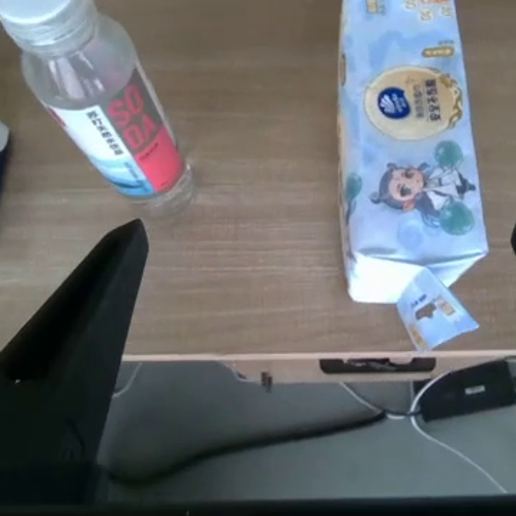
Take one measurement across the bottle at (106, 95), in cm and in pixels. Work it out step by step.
True size ≈ 5.3 cm
Edge pixels: (56, 119), (146, 77)
Size in the image = √((146 - 56)² + (119 - 77)²) = 99 px
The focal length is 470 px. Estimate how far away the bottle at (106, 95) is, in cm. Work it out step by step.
Distance = focal length × true size / size in the image = 470 × 5.3 / 99 = 25.2 cm
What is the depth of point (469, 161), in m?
0.309
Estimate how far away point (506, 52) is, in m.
0.446
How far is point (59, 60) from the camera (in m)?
0.224
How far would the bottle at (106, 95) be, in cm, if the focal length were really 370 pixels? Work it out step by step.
Distance = focal length × true size / size in the image = 370 × 5.3 / 99 = 19.8 cm
